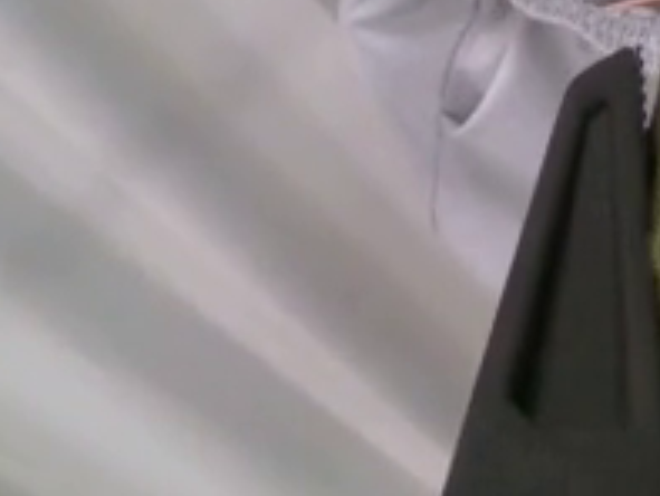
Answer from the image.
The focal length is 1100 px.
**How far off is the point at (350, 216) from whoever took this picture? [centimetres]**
Approximately 118.6 cm.

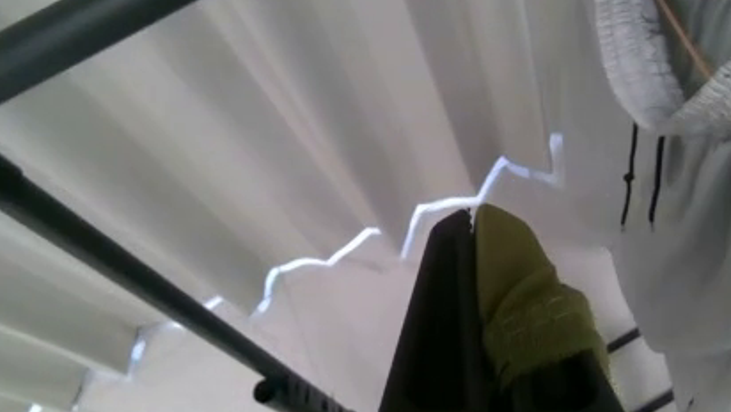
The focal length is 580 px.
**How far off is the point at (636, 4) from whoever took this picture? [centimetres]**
Approximately 43.8 cm.

